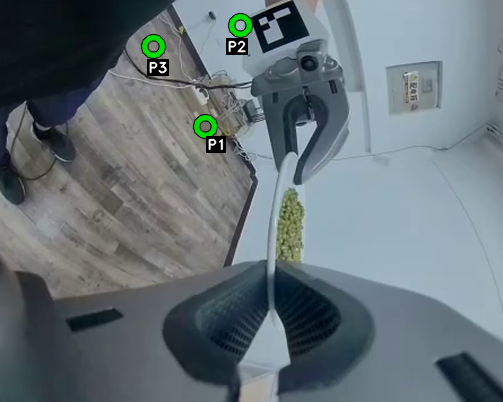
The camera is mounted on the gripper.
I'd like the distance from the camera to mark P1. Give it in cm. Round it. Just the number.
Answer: 152
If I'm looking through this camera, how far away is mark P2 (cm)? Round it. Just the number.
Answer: 105
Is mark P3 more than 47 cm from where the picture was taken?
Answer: Yep.
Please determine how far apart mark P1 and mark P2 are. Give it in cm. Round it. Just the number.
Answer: 101
